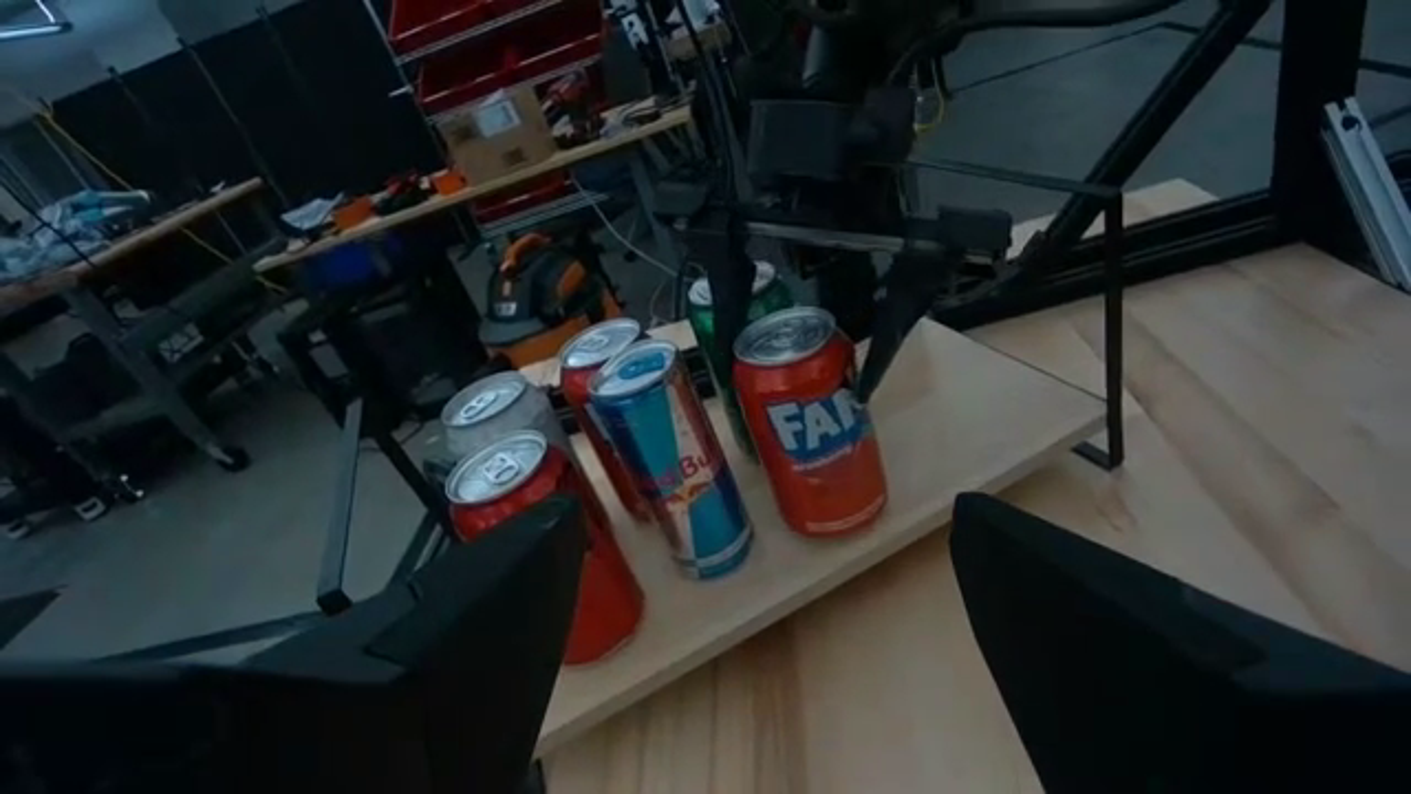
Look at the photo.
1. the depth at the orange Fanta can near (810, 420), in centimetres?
36.2 centimeters
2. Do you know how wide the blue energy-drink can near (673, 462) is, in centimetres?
4.9 centimeters
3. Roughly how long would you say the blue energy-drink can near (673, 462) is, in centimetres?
13.8 centimeters
